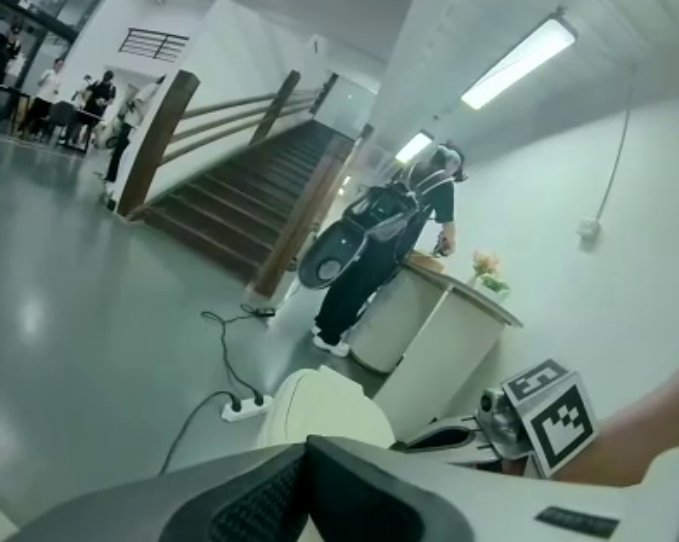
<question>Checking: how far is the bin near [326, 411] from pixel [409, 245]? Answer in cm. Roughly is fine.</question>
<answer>~137cm</answer>
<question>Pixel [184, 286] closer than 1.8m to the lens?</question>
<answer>yes</answer>
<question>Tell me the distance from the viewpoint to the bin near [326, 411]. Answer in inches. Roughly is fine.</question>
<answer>~15in</answer>
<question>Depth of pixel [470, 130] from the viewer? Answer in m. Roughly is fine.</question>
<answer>~3.02m</answer>
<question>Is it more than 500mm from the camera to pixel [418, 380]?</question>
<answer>yes</answer>
